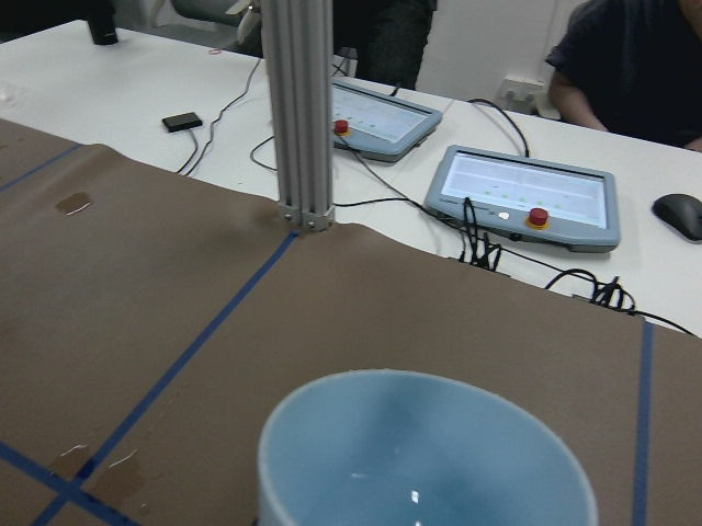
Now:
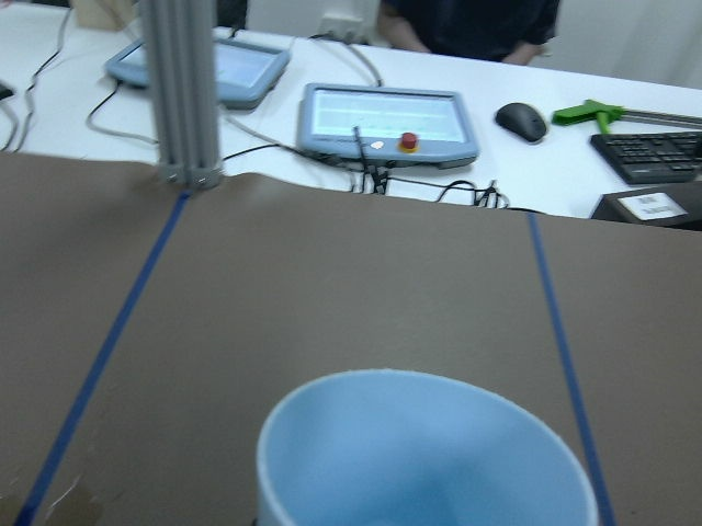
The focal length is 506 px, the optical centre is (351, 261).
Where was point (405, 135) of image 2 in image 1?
[534, 210]
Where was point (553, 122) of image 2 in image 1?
out of view
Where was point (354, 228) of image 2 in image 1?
[441, 296]
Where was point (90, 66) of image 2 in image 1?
[265, 108]
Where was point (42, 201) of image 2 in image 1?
[182, 218]
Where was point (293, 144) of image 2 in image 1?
[421, 201]
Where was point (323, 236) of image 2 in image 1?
[406, 297]
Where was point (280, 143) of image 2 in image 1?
[409, 198]
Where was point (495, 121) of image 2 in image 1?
[652, 210]
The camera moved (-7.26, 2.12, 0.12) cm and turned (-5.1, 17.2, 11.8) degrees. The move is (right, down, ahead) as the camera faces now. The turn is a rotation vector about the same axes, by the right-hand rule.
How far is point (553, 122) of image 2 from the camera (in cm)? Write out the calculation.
Match in image 1: out of view, so can't triangulate
Estimated depth ≈ 96.9 cm
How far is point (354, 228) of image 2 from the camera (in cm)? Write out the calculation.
Match in image 1: (441, 296)
Lens distortion: small
With the camera's turn undone = (441, 296) rotated by (5.1, -17.2, -11.8) degrees = (289, 247)
Parallax in x = 289 - 354 = -65 px
Pixels from centre = 289 - 351 = -62 px
Depth = (focal length × move right - pixels from centre × move ahead) / parallax = (506 × (-7.26) - (-62) × 0.12) / (-65) = (-3673.56 - (-7.44)) / (-65) = -3666.12 / (-65) = 56.4 cm
